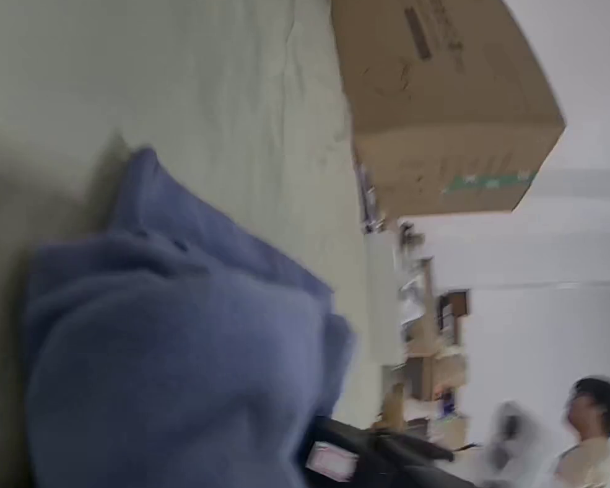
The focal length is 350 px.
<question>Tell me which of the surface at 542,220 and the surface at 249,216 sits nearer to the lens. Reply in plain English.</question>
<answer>The surface at 249,216 is closer to the camera.</answer>
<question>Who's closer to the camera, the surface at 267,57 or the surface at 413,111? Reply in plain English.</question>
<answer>That's the surface at 267,57.</answer>
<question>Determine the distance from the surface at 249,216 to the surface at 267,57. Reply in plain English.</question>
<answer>My estimate is 14.2 cm.</answer>
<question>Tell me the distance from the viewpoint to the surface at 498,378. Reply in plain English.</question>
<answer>It's 259.0 cm away.</answer>
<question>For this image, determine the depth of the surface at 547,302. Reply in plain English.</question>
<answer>Around 265.3 cm.</answer>
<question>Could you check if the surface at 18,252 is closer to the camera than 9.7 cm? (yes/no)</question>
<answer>yes</answer>
